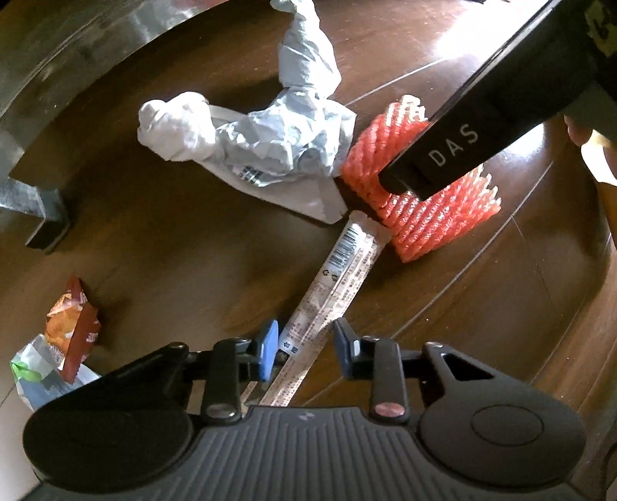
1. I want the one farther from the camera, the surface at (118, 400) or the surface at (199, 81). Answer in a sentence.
The surface at (199, 81) is deeper.
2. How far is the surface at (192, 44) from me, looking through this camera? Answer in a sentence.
It's roughly 0.187 m from the lens.
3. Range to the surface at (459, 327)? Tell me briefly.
0.198 m from the camera.
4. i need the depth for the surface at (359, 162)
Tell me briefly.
Maybe 0.176 m.
